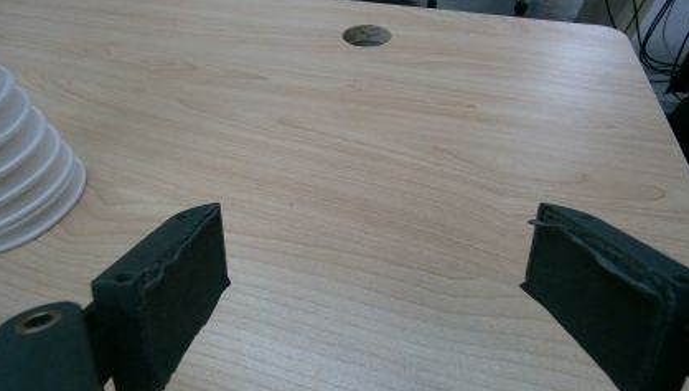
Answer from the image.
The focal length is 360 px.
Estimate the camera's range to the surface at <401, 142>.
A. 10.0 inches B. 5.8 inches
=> A
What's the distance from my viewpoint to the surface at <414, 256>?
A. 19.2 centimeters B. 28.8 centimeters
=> A
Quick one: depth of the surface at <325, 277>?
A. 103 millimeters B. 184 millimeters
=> B
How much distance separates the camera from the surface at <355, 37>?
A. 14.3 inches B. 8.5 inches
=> A
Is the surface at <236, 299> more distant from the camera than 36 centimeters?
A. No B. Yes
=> A
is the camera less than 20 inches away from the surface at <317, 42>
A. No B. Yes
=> B
